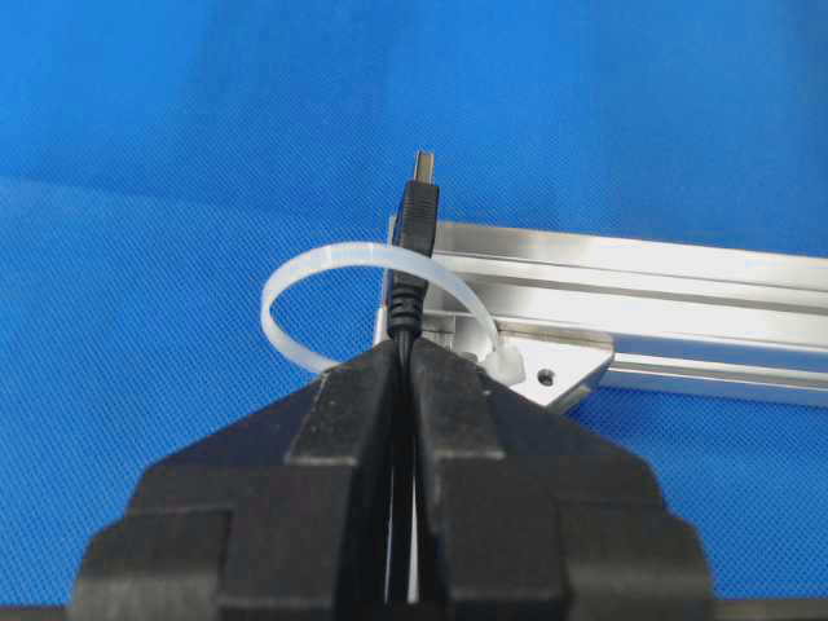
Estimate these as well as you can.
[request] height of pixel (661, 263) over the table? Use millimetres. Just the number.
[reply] 30
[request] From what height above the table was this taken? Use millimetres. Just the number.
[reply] 196
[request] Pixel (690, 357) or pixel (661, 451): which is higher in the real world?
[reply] pixel (690, 357)
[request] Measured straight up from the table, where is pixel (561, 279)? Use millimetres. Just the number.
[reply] 28
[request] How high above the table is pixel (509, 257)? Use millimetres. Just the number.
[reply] 29
